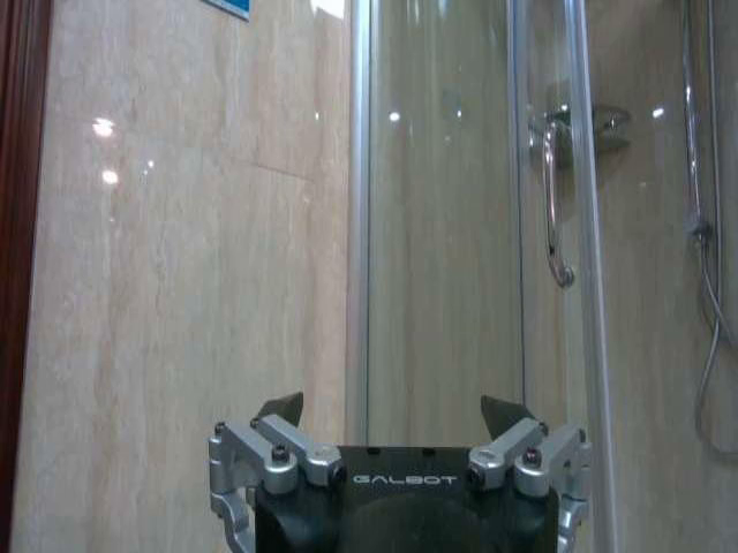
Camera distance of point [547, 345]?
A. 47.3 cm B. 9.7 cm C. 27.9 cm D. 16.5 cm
A
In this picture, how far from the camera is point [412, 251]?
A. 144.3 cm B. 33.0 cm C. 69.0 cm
C
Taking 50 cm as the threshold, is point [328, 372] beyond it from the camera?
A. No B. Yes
B
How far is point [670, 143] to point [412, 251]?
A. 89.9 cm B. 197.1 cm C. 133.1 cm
A
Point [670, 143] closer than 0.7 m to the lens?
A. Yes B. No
B
